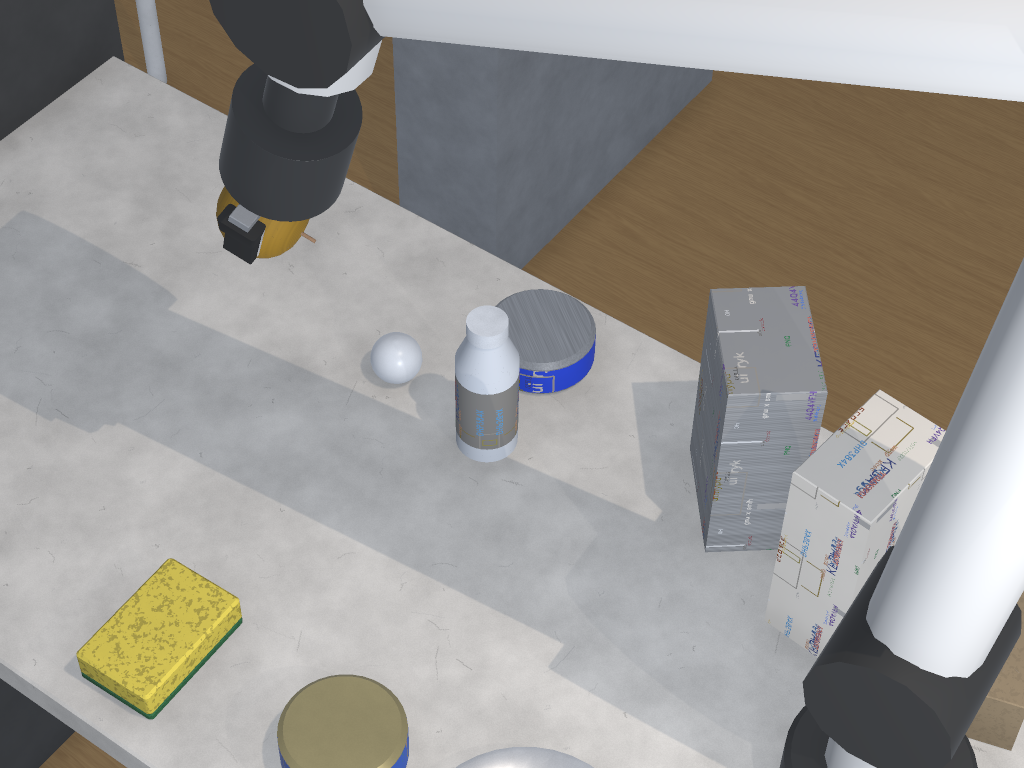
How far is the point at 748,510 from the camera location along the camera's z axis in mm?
1380

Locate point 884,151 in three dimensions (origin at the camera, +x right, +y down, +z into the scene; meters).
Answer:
(0.557, -0.348, 2.947)

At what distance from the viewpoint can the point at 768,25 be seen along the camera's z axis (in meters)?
0.865

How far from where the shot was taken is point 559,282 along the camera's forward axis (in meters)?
2.761

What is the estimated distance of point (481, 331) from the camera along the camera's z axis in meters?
1.379

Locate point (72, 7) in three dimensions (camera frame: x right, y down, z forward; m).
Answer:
(-0.377, -0.323, 1.691)

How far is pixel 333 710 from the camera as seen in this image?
128.6cm

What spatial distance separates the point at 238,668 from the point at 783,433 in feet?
1.323

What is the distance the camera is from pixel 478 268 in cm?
160.0

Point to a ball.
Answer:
[396, 357]

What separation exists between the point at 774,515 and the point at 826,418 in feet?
4.068

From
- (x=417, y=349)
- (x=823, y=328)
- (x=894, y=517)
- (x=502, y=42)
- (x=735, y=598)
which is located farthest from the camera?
(x=823, y=328)

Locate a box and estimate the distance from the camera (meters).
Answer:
[754,413], 1.300 meters

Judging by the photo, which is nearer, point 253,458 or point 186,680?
point 186,680

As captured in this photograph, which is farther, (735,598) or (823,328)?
(823,328)

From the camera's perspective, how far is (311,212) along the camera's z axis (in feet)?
3.887

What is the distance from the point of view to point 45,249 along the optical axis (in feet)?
5.275

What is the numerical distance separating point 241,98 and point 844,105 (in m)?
2.003

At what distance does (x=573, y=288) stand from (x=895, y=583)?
168.2 centimetres
